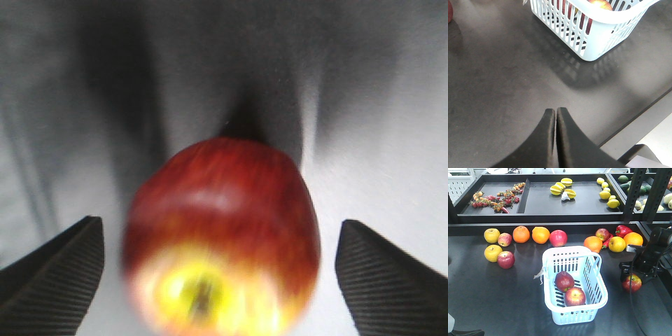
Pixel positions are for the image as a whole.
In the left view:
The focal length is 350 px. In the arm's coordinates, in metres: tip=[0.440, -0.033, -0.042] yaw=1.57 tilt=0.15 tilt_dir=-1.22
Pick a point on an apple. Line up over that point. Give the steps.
Apple: pixel (222, 239)
Where the gripper would land: (228, 240)
Gap right in the picture ≈ 0.000 m
Gap up in the picture ≈ 0.014 m
Picture right, in the arm's axes = (cos(yaw), sin(yaw)) = (cos(1.57), sin(1.57)) = (0.001, 1.000)
Picture up, in the arm's axes = (-sin(yaw), cos(yaw)) = (-1.000, 0.001)
Move = gap right × picture right + gap up × picture up = 0.000 × (0.001, 1.000) + 0.014 × (-1.000, 0.001) = (-0.014, 0.000) m
New position = tip + move = (0.440, -0.033) + (-0.014, 0.000) = (0.426, -0.033) m
Length of the move = √((-0.014)² + 0.000²) = 0.014 m
Lined up before moving (within 0.02 m)? 0.014 < 0.02, so yes
